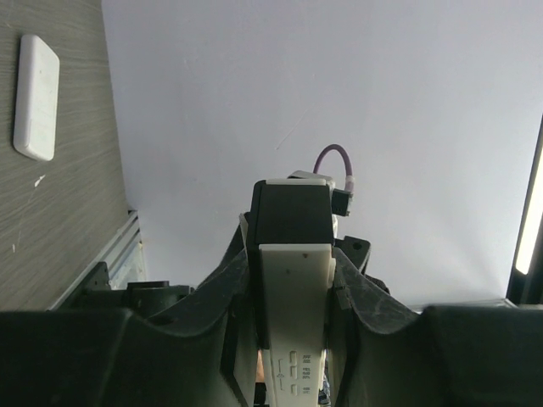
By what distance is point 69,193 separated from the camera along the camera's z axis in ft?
1.716

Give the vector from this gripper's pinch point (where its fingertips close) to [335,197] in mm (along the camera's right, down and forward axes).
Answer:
(51, -24, 183)

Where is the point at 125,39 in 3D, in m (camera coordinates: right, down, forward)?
(-0.265, -0.298, 0.683)

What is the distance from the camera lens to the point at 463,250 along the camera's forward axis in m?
0.879

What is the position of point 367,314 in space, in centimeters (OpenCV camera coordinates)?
(2.0, 2.3, 7.5)

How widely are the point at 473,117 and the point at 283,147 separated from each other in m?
0.424

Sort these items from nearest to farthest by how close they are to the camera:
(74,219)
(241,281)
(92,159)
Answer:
(241,281) → (74,219) → (92,159)

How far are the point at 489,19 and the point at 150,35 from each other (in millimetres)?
668

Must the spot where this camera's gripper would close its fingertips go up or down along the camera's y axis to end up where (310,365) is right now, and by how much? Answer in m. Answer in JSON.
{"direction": "down", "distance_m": 0.043}

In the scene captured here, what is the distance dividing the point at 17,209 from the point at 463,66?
80.5 cm

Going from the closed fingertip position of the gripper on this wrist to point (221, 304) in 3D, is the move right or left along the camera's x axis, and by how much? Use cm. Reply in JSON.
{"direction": "left", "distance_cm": 1.9}

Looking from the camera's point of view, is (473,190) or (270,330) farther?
(473,190)

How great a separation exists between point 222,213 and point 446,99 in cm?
54.3

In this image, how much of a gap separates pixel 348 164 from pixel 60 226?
54.1 cm

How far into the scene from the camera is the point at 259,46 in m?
0.711

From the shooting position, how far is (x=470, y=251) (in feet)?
2.891

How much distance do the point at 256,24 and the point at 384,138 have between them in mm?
349

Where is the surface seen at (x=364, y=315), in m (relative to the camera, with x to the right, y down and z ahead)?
(0.019, 0.023, 0.074)

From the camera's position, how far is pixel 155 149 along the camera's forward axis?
758 millimetres

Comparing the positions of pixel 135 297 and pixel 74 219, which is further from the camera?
pixel 74 219

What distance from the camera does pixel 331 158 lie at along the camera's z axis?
793 mm

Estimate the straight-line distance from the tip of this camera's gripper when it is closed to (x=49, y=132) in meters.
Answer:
0.407

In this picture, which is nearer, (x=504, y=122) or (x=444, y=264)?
(x=504, y=122)

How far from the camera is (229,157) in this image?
30.58 inches

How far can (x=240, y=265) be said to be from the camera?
0.114 m

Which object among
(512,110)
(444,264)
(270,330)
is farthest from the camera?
(444,264)

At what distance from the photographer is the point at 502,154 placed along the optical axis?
80.5cm
